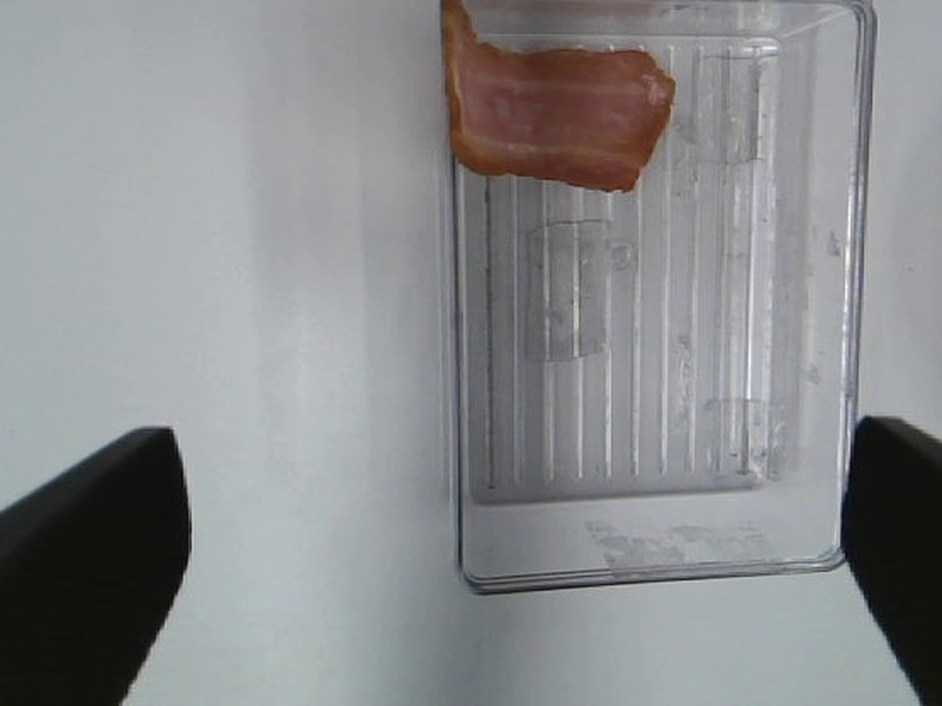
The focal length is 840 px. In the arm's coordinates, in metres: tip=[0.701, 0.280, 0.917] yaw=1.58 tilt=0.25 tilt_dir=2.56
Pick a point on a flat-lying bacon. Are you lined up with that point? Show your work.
Flat-lying bacon: at (574, 116)
Going straight down, the gripper lands at: (432, 271)
Gap right in the picture ≈ 0.050 m
Gap up in the picture ≈ 0.056 m
Picture right, in the arm's axes = (cos(yaw), sin(yaw)) = (cos(1.58), sin(1.58)) = (-0.009, 1.000)
Picture up, in the arm's axes = (-sin(yaw), cos(yaw)) = (-1.000, -0.009)
Move = gap right × picture right + gap up × picture up = 0.050 × (-0.009, 1.000) + 0.056 × (-1.000, -0.009) = (-0.056, 0.049) m
New position = tip + move = (0.701, 0.280) + (-0.056, 0.049) = (0.645, 0.329) m
Distance to move = √((-0.056)² + 0.049²) = 0.074 m
Lined up (within 0.02 m)? 0.074 ≥ 0.02, so no
